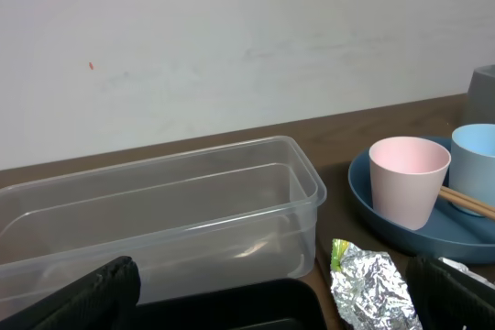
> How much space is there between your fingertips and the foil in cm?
About 18.0 cm from the foil.
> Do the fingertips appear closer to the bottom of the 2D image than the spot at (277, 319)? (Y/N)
N.
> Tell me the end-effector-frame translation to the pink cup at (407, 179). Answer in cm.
It's 12.5 cm right, 5.8 cm down and 16.7 cm forward.
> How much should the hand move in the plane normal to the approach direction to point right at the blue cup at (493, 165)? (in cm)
Go 21.1 cm right and 5.0 cm down.
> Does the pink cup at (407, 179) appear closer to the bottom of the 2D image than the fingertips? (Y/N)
N.
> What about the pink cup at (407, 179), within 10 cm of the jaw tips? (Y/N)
N
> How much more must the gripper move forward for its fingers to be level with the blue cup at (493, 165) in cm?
Close to 18.0 cm.
